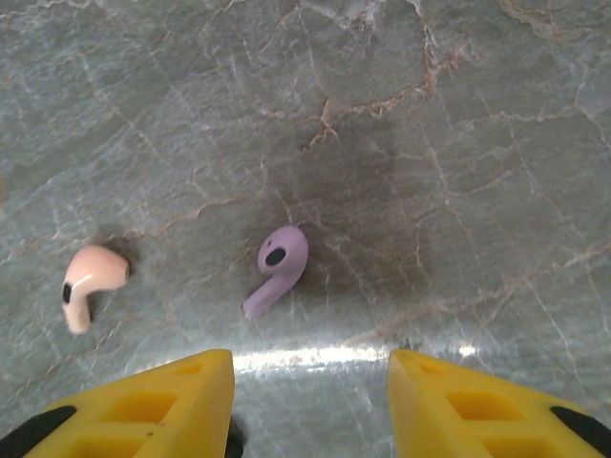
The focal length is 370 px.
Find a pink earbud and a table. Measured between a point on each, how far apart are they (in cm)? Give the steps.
Pink earbud: pixel (88, 281), depth ≈ 11.0 cm
Table: pixel (496, 134), depth ≈ 10.4 cm
Offset in the image plane ≈ 12.6 cm
Depth offset = 11.0 − 10.4 = 0.6 cm
Distance = √(offset in the image plane² + depth offset²) = √(12.6² + 0.6²) = 12.6 cm
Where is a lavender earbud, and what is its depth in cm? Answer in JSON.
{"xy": [277, 267], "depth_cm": 10.9}
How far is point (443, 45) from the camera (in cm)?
10.1
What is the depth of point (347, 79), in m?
0.105
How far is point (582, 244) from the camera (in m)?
0.108
